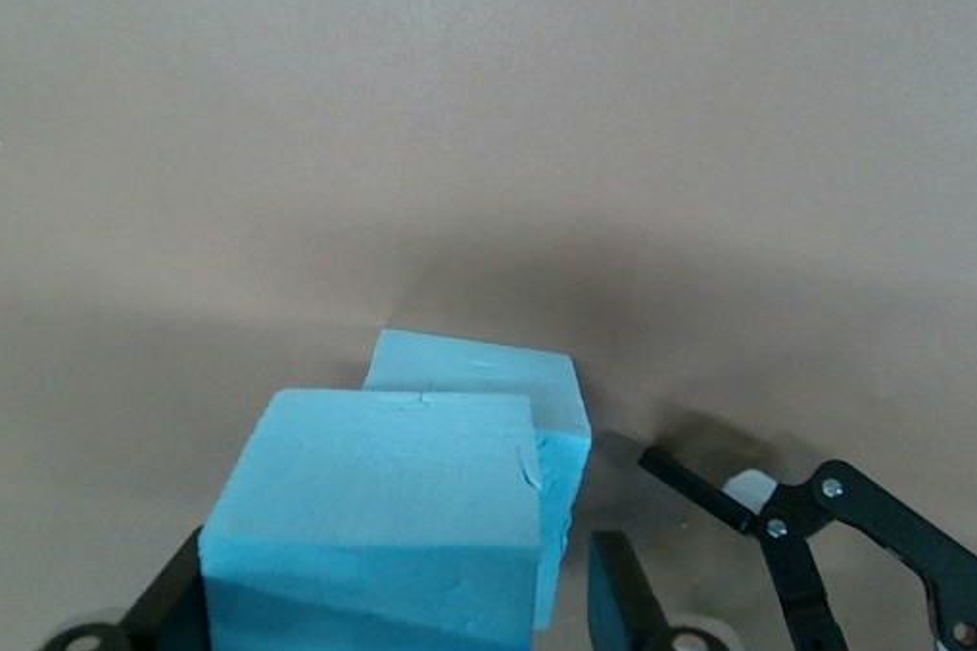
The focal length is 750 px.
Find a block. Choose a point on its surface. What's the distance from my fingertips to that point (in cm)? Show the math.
Where the fingertips would meet: pixel (412, 558), depth ≈ 16.4 cm
Block: pixel (369, 536), depth ≈ 13.6 cm
Forward = object depth − fingertip depth = 13.6 − 16.4 = -2.8 cm
Right of the fingertips ≈ -0.6 cm
Down from the fingertips ≈ -1.5 cm
Distance = √(forward² + right² + down²) = √((-2.8)² + (-0.6)² + (-1.5)²) = 3.2 cm
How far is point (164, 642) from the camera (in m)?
0.119
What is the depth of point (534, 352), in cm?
24.2
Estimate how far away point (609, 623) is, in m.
0.131
